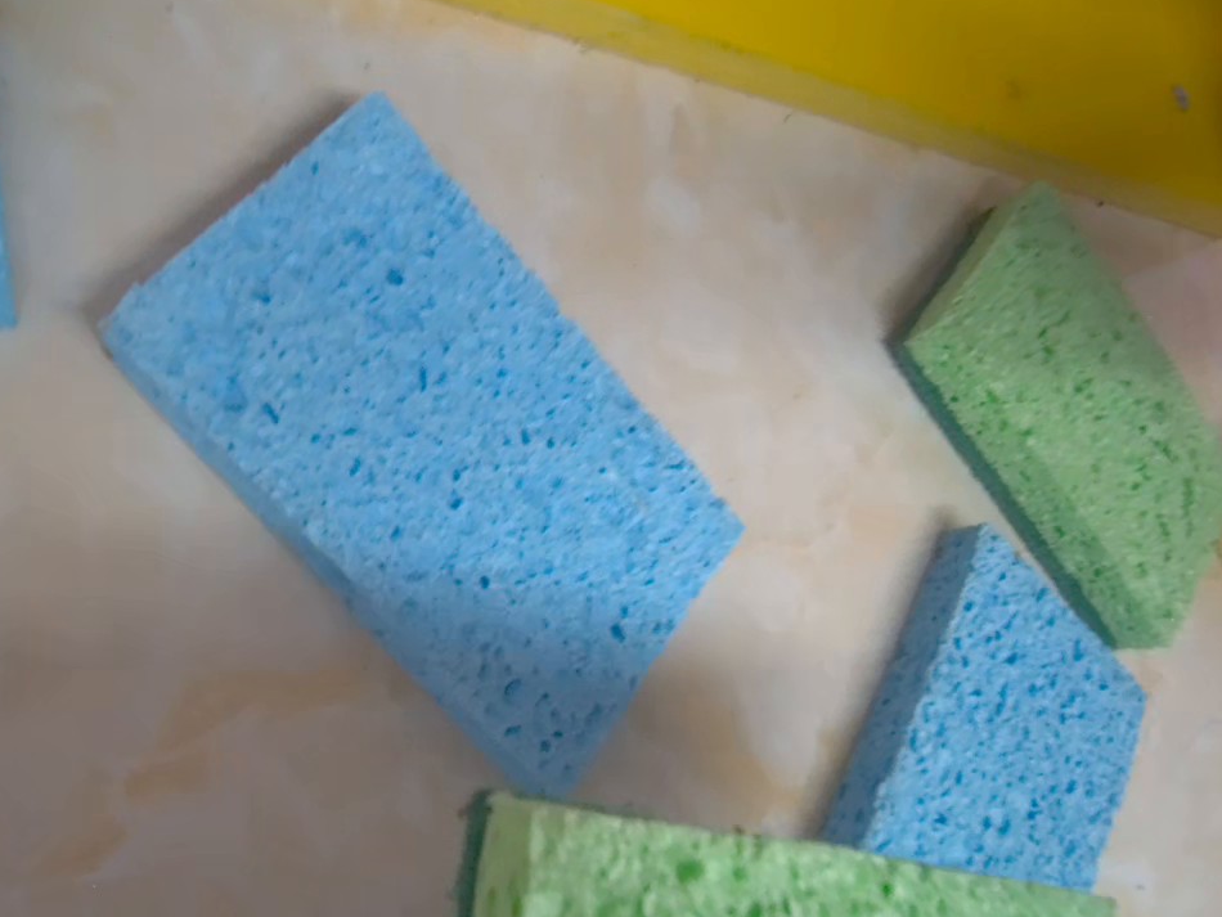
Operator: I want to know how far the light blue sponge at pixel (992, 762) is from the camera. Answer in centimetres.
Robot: 22
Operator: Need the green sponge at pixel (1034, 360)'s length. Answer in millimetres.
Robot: 116
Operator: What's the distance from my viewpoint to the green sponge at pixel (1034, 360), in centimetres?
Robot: 24
